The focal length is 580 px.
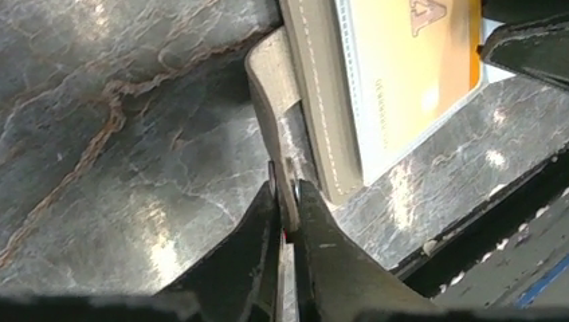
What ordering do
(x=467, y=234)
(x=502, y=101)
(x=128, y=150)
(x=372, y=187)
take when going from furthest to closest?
(x=467, y=234)
(x=502, y=101)
(x=372, y=187)
(x=128, y=150)

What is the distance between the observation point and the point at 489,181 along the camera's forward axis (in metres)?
0.246

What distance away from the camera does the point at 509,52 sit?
164 millimetres

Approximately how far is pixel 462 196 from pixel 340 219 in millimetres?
71

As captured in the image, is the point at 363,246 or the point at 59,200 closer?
the point at 59,200

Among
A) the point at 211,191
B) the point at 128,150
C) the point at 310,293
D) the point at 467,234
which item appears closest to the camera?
the point at 310,293

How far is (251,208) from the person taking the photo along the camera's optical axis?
0.125m

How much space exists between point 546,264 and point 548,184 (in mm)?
55

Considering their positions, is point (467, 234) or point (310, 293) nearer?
point (310, 293)

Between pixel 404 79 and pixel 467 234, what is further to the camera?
pixel 467 234

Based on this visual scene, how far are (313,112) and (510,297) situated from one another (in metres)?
0.214

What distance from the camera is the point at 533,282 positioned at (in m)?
0.327

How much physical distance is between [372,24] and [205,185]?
0.197 feet

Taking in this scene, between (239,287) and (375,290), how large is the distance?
1.9 centimetres

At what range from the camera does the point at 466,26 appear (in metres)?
0.176

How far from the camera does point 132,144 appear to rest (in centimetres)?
13.2

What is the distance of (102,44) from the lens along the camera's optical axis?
0.118m

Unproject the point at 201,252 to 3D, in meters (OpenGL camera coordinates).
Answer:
(-0.022, -0.025, -0.161)

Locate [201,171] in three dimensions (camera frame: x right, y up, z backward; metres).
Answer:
(-0.021, -0.002, -0.148)

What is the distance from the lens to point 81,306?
0.114 ft

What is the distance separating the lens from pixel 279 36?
14.2 centimetres

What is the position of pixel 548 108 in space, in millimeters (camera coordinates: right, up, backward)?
(116, 24, -253)
